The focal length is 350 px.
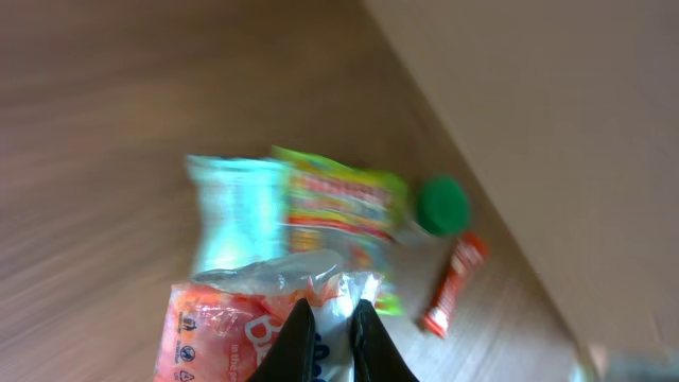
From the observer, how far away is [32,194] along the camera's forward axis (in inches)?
10.81

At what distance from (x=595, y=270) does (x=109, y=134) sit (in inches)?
25.62

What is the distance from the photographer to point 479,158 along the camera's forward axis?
558 millimetres

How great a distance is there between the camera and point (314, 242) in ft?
1.255

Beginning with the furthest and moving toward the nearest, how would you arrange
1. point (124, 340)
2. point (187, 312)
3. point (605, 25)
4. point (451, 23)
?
point (451, 23)
point (605, 25)
point (124, 340)
point (187, 312)

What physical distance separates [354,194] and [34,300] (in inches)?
12.37

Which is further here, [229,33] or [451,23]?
[451,23]

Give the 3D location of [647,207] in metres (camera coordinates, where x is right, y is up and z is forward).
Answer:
(0.399, -0.023, 0.437)

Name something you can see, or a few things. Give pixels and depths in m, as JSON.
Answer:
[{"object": "red sachet", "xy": [454, 278], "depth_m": 0.480}, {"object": "blurred teal packet", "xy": [234, 212], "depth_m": 0.322}, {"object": "green-and-yellow sweet bag", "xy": [345, 212], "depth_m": 0.415}, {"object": "orange plastic packet", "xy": [229, 334], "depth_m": 0.093}]

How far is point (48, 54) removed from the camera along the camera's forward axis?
308 mm

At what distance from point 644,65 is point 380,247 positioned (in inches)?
14.33

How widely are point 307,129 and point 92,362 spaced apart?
1.008 ft

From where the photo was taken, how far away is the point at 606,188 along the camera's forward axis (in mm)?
456

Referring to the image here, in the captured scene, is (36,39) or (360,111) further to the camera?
(360,111)

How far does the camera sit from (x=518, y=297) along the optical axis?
550 millimetres

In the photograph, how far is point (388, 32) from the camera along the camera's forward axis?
1.867 feet

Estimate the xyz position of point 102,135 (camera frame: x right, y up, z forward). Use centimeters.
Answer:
(-21.4, 5.0, 31.2)

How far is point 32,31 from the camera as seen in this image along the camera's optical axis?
307mm
